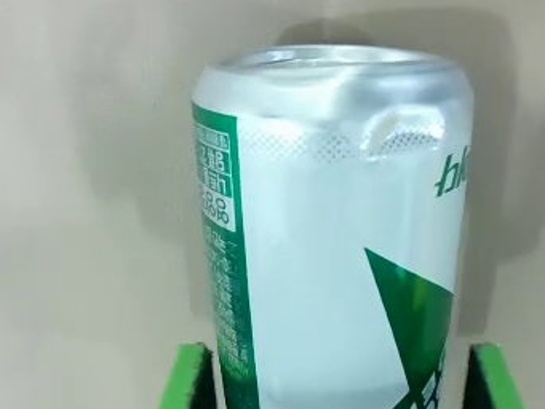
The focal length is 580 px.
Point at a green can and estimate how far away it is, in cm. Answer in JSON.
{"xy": [328, 269], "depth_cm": 9.7}
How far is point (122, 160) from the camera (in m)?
0.143
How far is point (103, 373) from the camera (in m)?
0.174
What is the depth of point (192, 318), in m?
0.163
